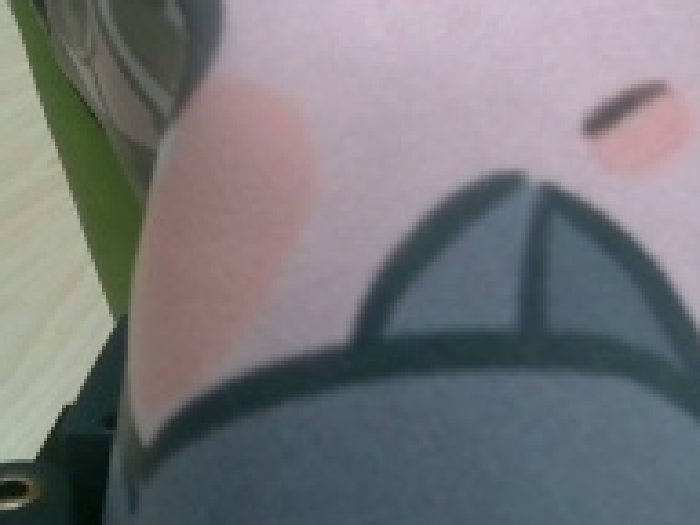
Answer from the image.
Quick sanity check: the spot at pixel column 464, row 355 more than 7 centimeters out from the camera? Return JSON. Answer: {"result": false}
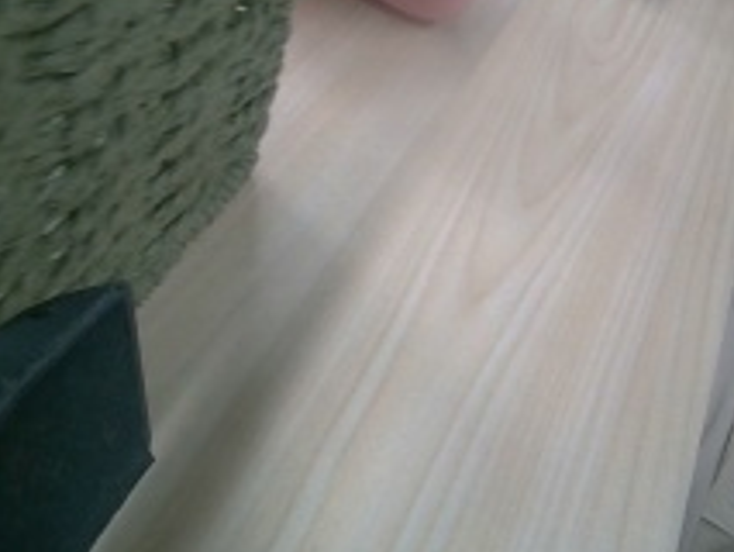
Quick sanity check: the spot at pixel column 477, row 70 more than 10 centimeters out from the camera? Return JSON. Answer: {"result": true}
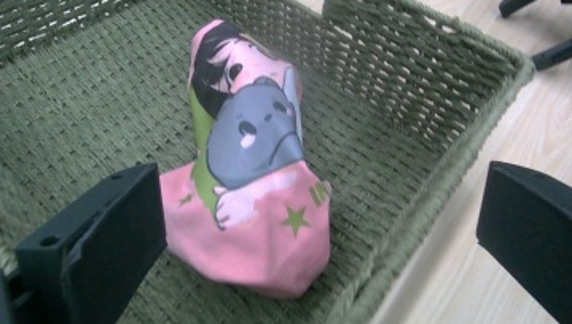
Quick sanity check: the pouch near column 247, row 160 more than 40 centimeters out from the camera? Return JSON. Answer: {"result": false}
